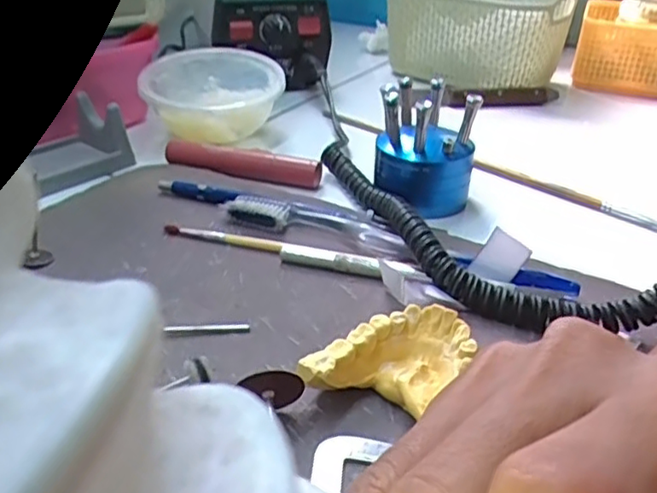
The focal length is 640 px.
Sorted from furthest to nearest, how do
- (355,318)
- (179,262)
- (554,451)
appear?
(179,262) → (355,318) → (554,451)

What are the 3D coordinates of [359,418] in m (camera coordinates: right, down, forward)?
(0.011, 0.063, 0.234)

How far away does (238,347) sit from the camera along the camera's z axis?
26.8 centimetres

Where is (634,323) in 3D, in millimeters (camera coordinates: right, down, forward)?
(130, 33, 272)

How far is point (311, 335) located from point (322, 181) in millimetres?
166

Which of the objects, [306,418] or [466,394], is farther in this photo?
[306,418]

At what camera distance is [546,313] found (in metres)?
0.277

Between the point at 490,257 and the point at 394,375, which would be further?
the point at 490,257

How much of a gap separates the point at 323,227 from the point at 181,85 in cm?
17.7

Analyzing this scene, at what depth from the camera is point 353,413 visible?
0.778 feet

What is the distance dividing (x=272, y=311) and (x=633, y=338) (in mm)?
158

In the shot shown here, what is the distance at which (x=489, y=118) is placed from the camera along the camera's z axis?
57.7cm

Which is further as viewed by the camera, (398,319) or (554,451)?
(398,319)

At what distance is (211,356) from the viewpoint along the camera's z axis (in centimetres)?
26.3

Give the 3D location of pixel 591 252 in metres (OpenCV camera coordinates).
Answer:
(0.291, 0.007, 0.708)

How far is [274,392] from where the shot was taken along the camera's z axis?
22.6 cm

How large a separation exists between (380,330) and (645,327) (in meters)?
0.118

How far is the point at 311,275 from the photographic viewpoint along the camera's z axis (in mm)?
315

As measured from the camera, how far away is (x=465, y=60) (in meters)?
0.575

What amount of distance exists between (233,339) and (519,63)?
1.314 feet

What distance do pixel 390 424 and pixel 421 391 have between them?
0.016 metres

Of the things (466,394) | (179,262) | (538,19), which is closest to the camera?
(466,394)

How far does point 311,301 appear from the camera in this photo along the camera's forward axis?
0.295 m
